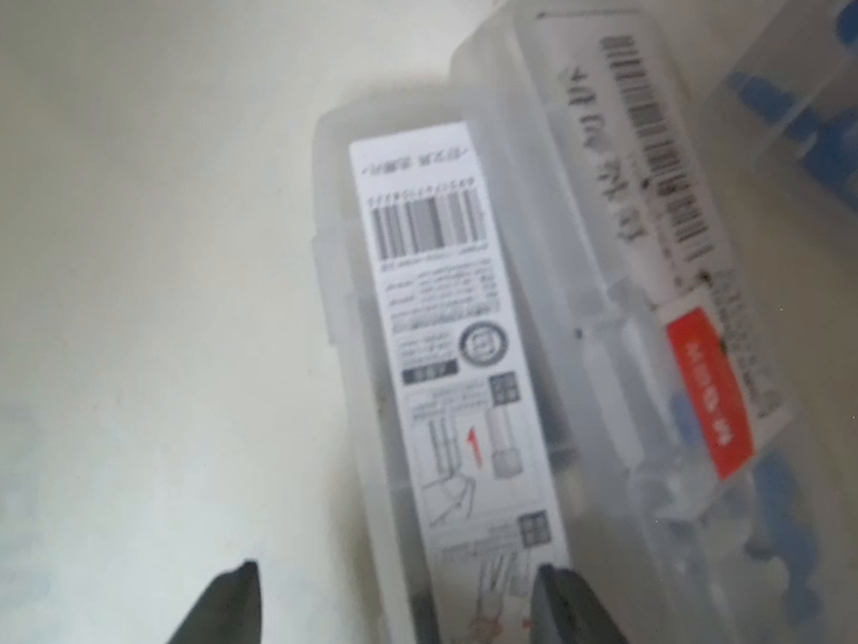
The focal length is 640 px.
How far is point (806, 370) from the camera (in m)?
0.130
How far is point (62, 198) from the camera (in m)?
0.129
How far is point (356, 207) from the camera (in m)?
0.126
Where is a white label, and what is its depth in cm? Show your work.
Pixel: (465, 401)
Edges: (410, 465), (543, 440)
Size in pixels = √((543 − 410)² + (465 − 440)²) = 135 px
Real size ≈ 2.4 cm
Depth = focal length × real size / size in pixels = 640 × 2.4 / 135 = 11.4 cm
